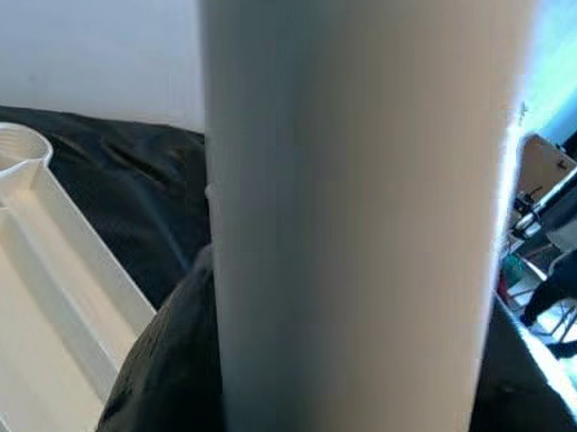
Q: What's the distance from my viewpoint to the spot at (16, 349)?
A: 10.6 inches
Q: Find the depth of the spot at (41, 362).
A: 10.7 inches
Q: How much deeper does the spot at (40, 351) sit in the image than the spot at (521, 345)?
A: 8.5 inches
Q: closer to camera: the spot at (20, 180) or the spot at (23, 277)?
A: the spot at (23, 277)
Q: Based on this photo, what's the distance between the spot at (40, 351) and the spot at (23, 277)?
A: 2.4 inches
